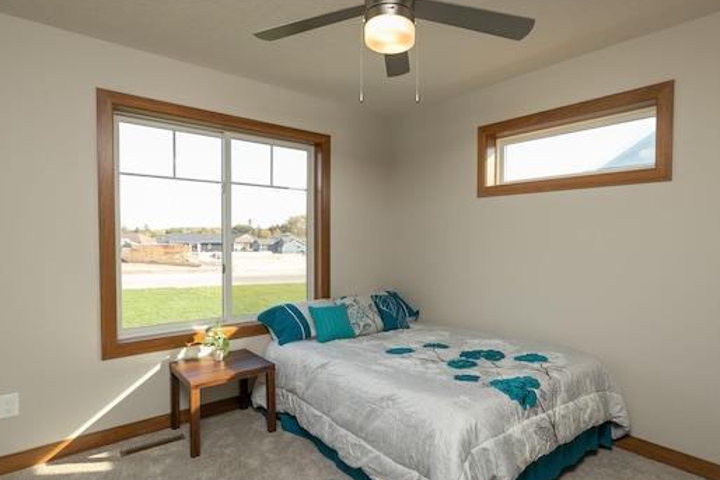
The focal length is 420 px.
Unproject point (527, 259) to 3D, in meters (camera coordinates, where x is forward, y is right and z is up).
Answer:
(3.12, 1.28, -0.15)

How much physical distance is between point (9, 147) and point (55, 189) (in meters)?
0.30

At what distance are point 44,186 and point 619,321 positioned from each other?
11.9ft

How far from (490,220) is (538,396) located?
165 cm

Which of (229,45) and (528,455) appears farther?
(229,45)

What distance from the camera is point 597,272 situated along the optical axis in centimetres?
272

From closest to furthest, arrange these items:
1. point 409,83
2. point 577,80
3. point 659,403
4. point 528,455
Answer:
point 528,455 < point 659,403 < point 577,80 < point 409,83

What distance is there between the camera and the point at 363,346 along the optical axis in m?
2.97

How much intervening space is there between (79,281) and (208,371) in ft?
3.16

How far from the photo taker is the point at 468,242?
3.58m

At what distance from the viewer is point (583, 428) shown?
2.22m

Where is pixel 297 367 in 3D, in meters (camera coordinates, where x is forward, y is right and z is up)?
(2.84, -0.41, -0.86)

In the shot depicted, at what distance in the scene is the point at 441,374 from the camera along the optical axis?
2.30 m

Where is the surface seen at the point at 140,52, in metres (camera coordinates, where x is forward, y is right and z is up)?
(3.01, -1.45, 1.24)

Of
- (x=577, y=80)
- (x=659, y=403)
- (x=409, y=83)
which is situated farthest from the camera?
(x=409, y=83)

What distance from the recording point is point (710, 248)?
2.23 m

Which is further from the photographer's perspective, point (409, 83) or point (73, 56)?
point (409, 83)

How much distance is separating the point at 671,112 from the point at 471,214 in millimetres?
1558

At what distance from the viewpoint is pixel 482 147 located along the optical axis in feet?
11.4

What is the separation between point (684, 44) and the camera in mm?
2363

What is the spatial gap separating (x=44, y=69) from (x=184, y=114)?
0.78m

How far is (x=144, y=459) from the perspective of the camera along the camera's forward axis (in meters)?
2.58
